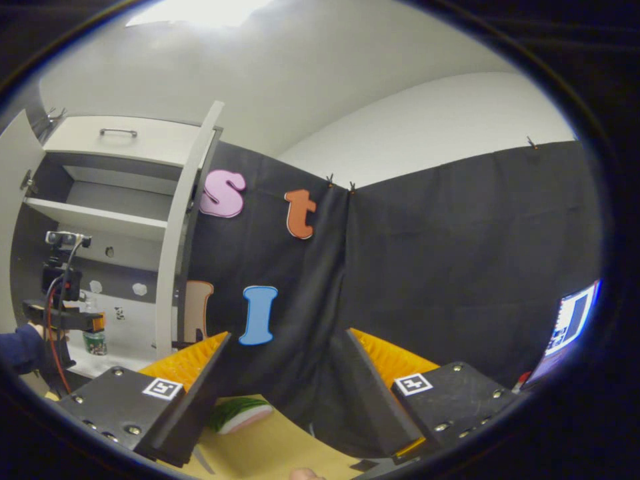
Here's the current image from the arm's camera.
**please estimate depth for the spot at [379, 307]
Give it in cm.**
89.4

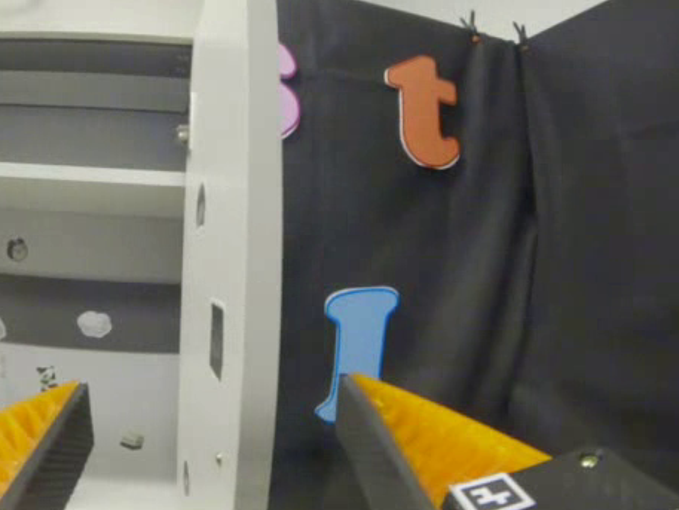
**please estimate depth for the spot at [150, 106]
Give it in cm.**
61.2

